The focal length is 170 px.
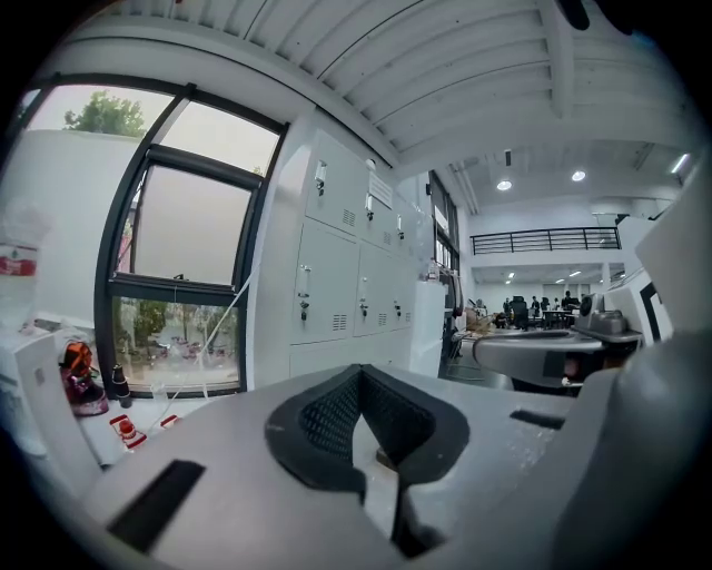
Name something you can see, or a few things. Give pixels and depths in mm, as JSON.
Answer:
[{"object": "lockers", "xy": [335, 268], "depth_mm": 662}]

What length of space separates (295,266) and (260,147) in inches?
53.16

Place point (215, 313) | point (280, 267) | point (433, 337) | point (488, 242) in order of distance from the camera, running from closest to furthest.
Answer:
point (280, 267)
point (215, 313)
point (433, 337)
point (488, 242)

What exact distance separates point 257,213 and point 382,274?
94.7 centimetres

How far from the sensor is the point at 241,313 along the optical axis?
38.56 inches

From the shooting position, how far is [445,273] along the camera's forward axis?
109.22 inches

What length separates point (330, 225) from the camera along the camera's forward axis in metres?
0.645

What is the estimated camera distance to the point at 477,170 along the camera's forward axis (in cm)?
400.7

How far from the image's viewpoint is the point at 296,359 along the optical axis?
0.533m

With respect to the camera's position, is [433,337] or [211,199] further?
[433,337]

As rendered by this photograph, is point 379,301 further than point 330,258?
Yes

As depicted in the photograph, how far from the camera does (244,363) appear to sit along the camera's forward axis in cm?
95.9

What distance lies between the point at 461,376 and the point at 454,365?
0.289m

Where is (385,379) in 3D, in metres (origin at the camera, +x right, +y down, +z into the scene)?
(0.016, 0.054, 0.086)

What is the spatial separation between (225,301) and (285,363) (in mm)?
747

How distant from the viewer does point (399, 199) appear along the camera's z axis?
1043mm

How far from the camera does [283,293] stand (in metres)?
0.531

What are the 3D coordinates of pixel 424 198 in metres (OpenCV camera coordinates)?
(1.119, -1.393, 2.504)
